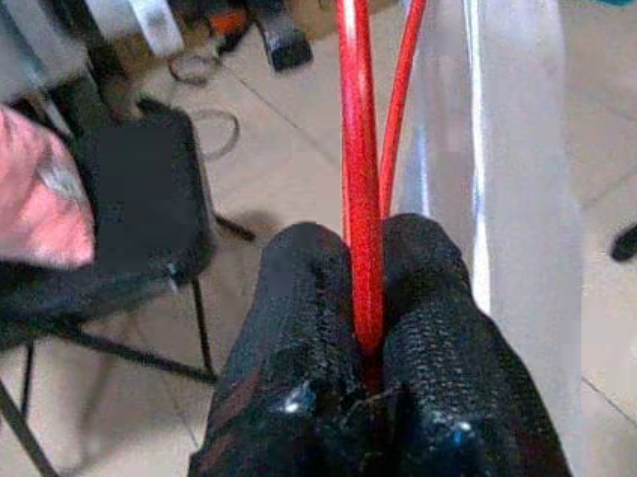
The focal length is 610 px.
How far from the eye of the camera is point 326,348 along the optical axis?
0.212 feet

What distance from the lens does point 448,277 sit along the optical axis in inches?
2.99

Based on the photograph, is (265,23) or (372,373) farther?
(265,23)

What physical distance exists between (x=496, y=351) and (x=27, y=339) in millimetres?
854

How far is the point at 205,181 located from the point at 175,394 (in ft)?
1.32

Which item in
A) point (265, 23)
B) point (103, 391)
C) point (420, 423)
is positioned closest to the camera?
point (420, 423)

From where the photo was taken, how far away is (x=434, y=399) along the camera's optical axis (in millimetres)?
61

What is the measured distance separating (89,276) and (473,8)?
29.03 inches

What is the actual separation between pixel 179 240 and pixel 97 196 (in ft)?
0.58

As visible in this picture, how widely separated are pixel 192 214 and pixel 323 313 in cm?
81.1

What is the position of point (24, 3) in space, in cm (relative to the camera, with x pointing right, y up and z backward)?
(-8.4, 6.7, -16.7)

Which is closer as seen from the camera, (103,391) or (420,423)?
(420,423)

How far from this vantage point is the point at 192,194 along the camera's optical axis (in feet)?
2.89

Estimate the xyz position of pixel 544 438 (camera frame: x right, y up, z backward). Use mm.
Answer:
(23, -20, -62)

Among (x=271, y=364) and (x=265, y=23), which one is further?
(x=265, y=23)

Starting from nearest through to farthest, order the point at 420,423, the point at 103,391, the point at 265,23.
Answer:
the point at 420,423 < the point at 265,23 < the point at 103,391

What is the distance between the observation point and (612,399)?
899 millimetres

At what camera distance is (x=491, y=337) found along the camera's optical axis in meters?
0.07

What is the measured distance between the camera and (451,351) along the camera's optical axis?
6.5cm

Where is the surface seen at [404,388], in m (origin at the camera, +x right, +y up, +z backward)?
(0.009, -0.015, -0.063)

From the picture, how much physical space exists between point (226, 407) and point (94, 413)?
113.3cm

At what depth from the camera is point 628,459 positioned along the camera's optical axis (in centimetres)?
85.4

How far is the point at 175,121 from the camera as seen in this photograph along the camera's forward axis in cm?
98.0
